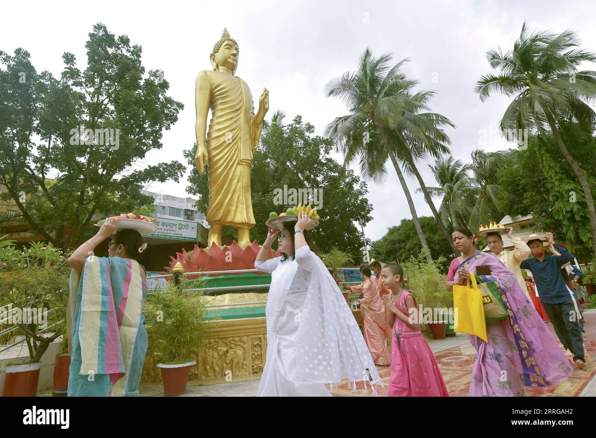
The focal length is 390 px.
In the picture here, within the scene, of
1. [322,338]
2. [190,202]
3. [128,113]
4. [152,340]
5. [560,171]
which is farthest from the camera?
[190,202]

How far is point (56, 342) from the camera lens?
5352 millimetres

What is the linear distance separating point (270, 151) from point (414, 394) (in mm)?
17071

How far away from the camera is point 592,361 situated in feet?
16.4

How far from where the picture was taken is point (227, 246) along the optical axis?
730 cm

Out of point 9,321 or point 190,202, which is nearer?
point 9,321

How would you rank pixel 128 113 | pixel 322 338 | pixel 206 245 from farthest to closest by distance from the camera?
1. pixel 206 245
2. pixel 128 113
3. pixel 322 338

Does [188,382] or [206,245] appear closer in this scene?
[188,382]

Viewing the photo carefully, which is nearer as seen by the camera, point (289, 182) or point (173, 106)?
point (173, 106)

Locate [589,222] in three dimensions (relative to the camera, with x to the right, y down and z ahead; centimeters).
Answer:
(1142, 13, 1525)

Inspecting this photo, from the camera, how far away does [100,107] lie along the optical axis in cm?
1367

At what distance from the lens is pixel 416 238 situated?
3123 centimetres

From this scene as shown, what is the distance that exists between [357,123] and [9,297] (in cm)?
1487

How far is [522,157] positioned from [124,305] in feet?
62.0

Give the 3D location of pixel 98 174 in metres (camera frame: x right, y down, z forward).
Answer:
(-6.65, -1.50, 12.99)

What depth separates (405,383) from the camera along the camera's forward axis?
320 centimetres

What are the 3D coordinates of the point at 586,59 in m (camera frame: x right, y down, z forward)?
(10.34, -5.71, 13.98)

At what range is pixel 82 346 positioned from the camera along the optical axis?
2396 mm

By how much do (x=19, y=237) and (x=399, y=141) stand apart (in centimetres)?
2091

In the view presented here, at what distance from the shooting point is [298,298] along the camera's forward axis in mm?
2695

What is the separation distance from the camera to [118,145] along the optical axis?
41.7 feet

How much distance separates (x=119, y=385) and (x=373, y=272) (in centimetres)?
561

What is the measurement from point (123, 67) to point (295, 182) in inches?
342
